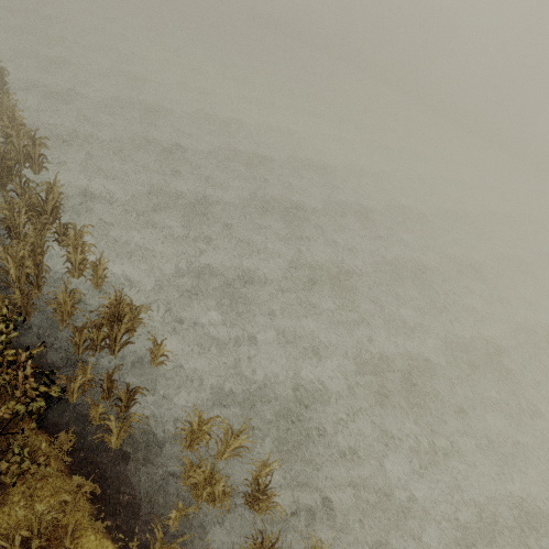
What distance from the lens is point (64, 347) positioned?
29.4ft

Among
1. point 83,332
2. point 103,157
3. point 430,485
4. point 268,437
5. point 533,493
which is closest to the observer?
point 83,332

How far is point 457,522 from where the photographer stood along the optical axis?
30.8 ft

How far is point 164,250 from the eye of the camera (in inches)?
516

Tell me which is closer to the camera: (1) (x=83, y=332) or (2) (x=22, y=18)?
(1) (x=83, y=332)

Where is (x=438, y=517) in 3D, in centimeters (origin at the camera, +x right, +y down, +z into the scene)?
(430, 644, 929)

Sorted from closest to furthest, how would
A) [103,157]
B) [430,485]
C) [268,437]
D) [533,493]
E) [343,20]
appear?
[268,437], [430,485], [533,493], [103,157], [343,20]

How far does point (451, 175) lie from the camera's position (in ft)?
112

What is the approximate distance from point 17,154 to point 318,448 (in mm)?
15044

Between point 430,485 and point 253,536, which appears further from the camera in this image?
point 430,485

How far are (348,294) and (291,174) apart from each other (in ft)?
32.5

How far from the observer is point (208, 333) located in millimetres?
10997

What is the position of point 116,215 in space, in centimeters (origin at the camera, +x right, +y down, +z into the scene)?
(-625, -231, 1361)

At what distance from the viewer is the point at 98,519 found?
6.59m

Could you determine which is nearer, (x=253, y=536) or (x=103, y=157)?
(x=253, y=536)

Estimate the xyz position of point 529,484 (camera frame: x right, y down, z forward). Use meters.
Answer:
(7.90, 6.56, 11.14)
